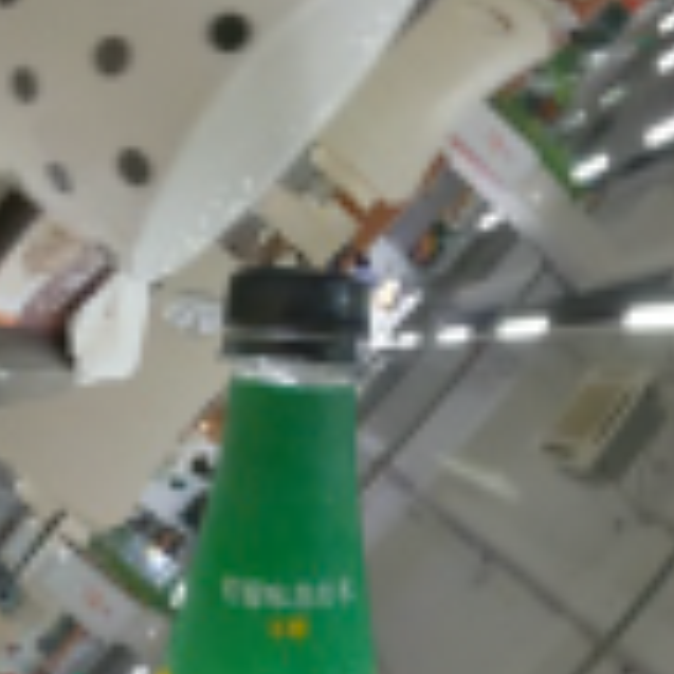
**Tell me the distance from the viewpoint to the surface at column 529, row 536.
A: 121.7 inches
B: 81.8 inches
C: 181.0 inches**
C

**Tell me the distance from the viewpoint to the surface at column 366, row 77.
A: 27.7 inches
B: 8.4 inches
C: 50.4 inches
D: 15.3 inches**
A

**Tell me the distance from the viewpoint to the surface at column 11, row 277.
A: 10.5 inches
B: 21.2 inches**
A

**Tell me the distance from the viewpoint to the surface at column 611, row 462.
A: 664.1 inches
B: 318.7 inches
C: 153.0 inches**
C

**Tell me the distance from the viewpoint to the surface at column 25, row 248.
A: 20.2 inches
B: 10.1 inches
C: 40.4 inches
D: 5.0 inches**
B

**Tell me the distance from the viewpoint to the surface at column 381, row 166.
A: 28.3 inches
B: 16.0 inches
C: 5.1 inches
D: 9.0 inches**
A

